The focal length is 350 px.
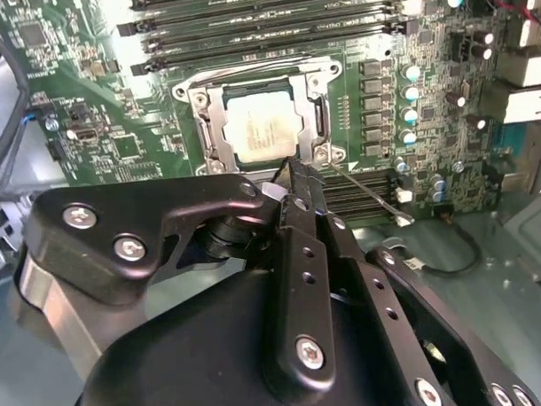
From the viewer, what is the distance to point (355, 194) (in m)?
0.250

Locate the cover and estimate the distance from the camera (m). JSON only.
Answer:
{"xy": [215, 134], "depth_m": 0.222}

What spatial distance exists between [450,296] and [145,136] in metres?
0.214

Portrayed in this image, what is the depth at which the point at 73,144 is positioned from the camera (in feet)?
0.765

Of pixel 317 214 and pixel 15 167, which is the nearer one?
pixel 317 214

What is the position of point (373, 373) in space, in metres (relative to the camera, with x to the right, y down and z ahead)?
(0.021, 0.035, 0.072)

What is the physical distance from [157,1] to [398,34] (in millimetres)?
131

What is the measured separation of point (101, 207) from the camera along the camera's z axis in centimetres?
7.5

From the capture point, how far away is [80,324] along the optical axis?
0.208 feet

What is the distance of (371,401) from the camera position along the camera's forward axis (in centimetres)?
6.6

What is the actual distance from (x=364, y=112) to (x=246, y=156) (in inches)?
3.15

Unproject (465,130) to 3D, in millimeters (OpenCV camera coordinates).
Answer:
(128, -47, 228)

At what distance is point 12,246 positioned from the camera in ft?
0.885

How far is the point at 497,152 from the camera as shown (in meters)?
0.233

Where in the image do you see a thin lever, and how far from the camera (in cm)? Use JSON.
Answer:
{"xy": [380, 202], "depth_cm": 25.0}

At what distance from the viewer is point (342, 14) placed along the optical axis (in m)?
0.191

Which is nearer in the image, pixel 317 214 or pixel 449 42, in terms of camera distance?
pixel 317 214

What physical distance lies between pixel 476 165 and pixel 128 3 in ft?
0.784

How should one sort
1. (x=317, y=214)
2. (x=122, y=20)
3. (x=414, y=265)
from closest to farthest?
(x=317, y=214), (x=122, y=20), (x=414, y=265)
